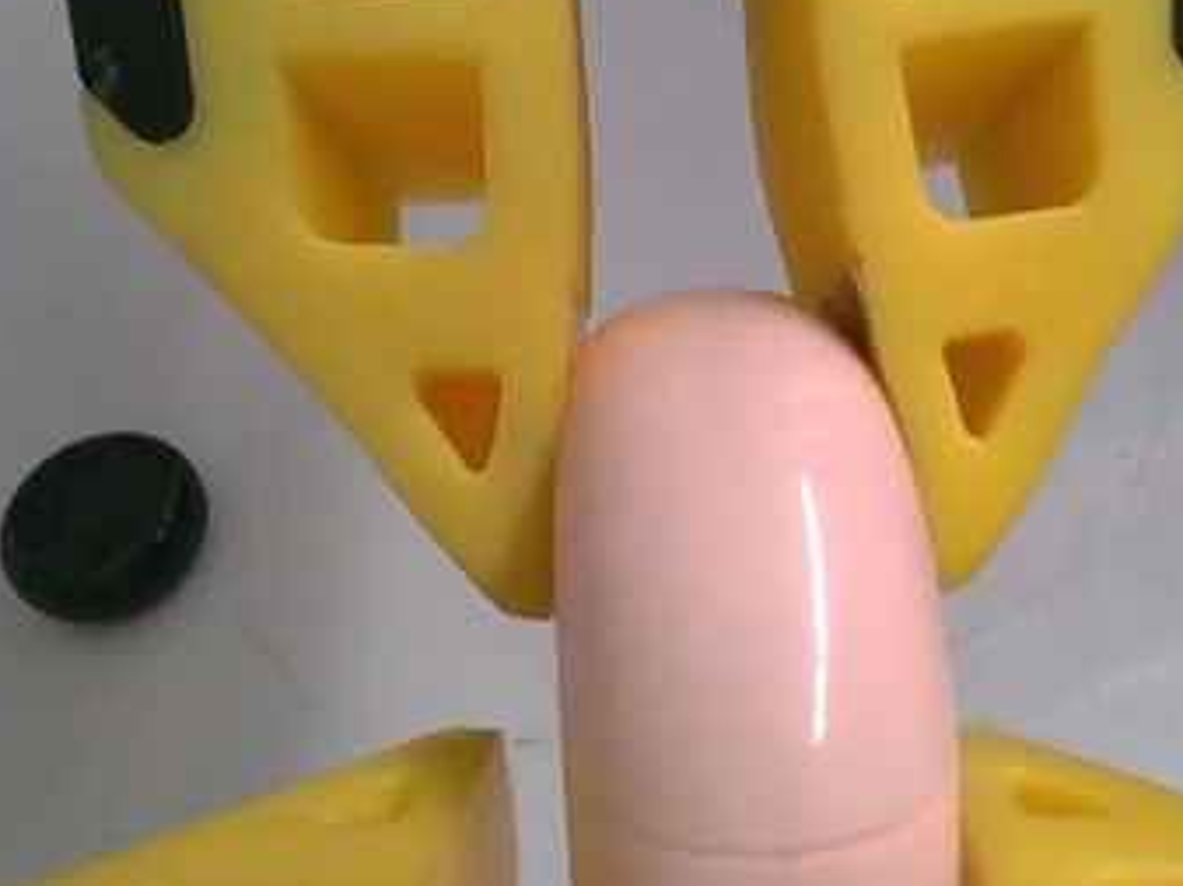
If I add a logo on one half, which half makes it overlap the round black puck, right or left?

left

Swinging the camera left or right would put the round black puck farther from the centre of view. Which is it?

right

